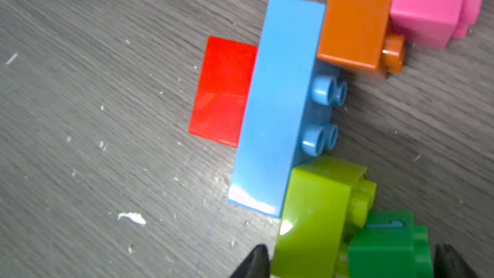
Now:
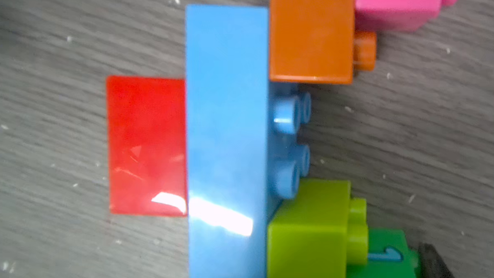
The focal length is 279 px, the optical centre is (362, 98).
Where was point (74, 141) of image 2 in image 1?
[168, 60]
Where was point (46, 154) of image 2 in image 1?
[148, 66]
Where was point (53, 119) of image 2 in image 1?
[158, 41]
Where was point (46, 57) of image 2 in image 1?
out of view
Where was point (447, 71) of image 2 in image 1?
[466, 49]
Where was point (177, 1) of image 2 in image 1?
out of view
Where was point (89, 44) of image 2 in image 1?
out of view
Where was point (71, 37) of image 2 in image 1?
out of view
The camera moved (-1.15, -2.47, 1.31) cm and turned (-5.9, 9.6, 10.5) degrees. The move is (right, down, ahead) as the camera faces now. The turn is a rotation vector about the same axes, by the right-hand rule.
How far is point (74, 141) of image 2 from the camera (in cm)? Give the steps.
Same point in image 1: (168, 60)
Lens distortion: small
With the camera's turn undone = (168, 60) rotated by (5.9, -9.6, -10.5) degrees = (78, 69)
Shift in y = 69 - 141 = -72 px
Pixels from centre = 69 - 98 = -29 px
Depth = (focal length * move down - pixels from centre * move ahead) / shift = (279 * (-2.47) - (-29) * 1.31) / (-72) = (-689.13 - (-37.99)) / (-72) = -651.14 / (-72) = 9.0 cm
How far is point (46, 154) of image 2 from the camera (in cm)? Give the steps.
Same point in image 1: (148, 66)
Lens distortion: small
With the camera's turn undone = (148, 66) rotated by (5.9, -9.6, -10.5) degrees = (53, 80)
Shift in y = 80 - 154 = -74 px
Pixels from centre = 80 - 98 = -18 px
Depth = (focal length * move down - pixels from centre * move ahead) / shift = (279 * (-2.47) - (-18) * 1.31) / (-74) = (-689.13 - (-23.58)) / (-74) = -665.55 / (-74) = 9.0 cm
